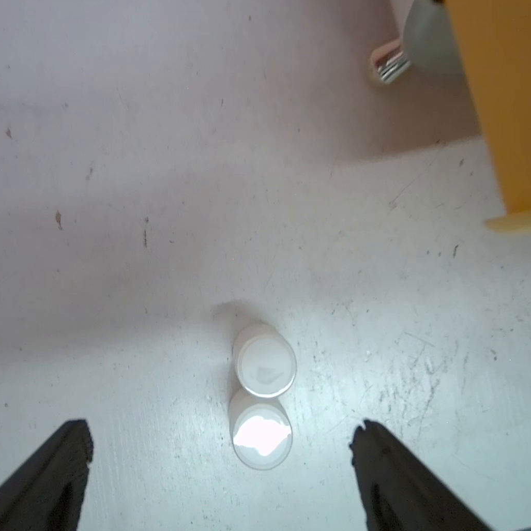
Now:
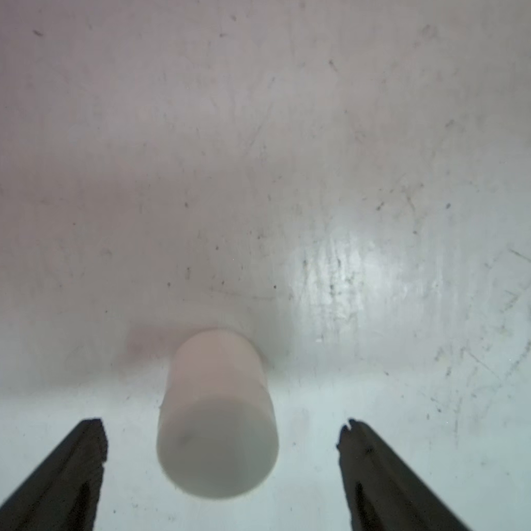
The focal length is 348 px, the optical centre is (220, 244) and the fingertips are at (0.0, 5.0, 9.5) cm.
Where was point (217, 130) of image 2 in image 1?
[250, 279]
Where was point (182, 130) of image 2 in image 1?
[234, 279]
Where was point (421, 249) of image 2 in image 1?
[358, 334]
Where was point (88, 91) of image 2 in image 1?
[191, 264]
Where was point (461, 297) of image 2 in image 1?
[386, 360]
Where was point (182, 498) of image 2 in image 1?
[236, 509]
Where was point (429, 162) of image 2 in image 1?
[353, 289]
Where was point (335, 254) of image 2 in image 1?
[313, 338]
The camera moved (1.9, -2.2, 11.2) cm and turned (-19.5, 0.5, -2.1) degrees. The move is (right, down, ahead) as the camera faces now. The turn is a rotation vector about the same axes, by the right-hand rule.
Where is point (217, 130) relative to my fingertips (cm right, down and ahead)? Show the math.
Same point in image 1: (250, 279)
Lens distortion: small
With the camera's turn undone = (250, 279) rotated by (19.5, -0.5, 2.1) degrees = (248, 160)
Parallax in x = 248 - 217 = 31 px
Pixels from centre = 248 - 220 = 28 px
Depth = (focal length * move right - pixels from centre * move ahead) / parallax = (348 * 1.9 - 28 * 11.2) / 31 = (661.2 - 313.6) / 31 = 347.6 / 31 = 11.2 cm
Right of the camera ≈ -0.1 cm
Down from the camera ≈ -3.4 cm
Offset = (right, down, depth) - fingertips = (-0.1, -3.4, 11.2) - (0.0, 5.0, 9.5) = (-0.1, -8.4, 1.7) cm
Would closing now pinch that exact spot? no
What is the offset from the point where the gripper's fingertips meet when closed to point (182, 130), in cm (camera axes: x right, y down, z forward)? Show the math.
Same point in image 1: (234, 279)
Lens distortion: small
With the camera's turn undone = (234, 279) rotated by (19.5, -0.5, 2.1) degrees = (232, 159)
Parallax in x = 232 - 182 = 50 px
Pixels from centre = 232 - 220 = 12 px
Depth = (focal length * move right - pixels from centre * move ahead) / parallax = (348 * 1.9 - 12 * 11.2) / 50 = (661.2 - 134.4) / 50 = 526.8 / 50 = 10.5 cm
Right of the camera ≈ -1.1 cm
Down from the camera ≈ -3.2 cm
Offset = (right, down, depth) - fingertips = (-1.1, -3.2, 10.5) - (0.0, 5.0, 9.5) = (-1.1, -8.2, 1.0) cm
Would closing now pinch that exact spot? no
